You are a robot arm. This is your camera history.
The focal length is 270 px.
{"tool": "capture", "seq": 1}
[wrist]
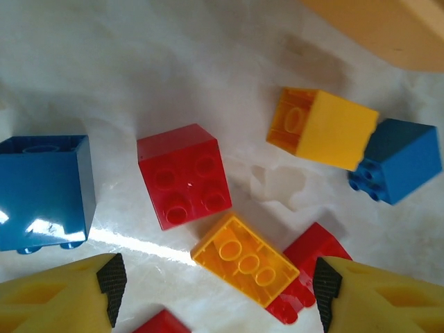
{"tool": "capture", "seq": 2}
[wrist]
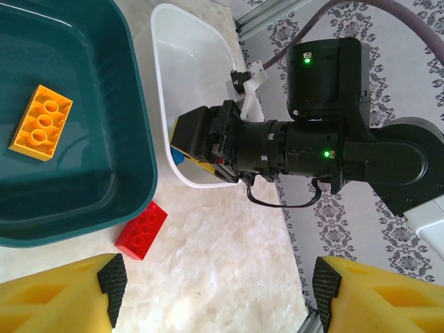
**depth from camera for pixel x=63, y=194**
27.5 centimetres

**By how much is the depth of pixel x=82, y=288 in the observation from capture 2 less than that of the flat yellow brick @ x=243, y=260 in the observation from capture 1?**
8.8 centimetres

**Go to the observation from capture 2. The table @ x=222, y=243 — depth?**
44.4 centimetres

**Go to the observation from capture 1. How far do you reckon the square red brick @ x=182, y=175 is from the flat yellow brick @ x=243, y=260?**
7.5 centimetres

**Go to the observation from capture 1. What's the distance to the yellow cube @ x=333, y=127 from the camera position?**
12.8 centimetres

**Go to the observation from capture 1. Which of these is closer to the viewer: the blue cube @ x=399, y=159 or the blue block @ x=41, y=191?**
the blue block

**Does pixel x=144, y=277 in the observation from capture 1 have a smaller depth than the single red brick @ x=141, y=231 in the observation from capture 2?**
yes

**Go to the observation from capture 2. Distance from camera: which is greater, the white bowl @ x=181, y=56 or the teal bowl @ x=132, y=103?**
the white bowl

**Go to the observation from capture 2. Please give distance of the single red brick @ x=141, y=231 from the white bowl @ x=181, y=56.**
28.6 centimetres

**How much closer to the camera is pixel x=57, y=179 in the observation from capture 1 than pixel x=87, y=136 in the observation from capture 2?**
20.4 centimetres

